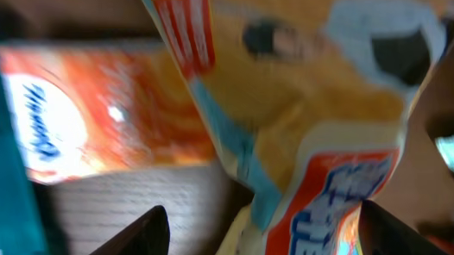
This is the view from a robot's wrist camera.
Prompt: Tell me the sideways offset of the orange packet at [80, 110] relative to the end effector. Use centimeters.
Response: 7.2 left

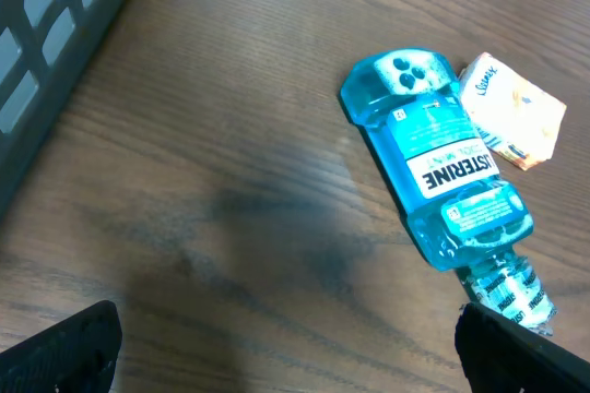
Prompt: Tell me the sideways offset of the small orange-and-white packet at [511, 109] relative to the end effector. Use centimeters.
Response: 15.4 right

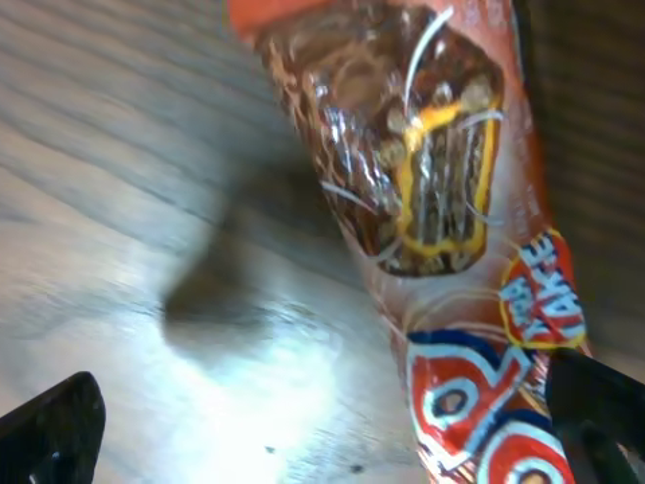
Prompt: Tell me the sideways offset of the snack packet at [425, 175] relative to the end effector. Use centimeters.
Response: 1.9 right

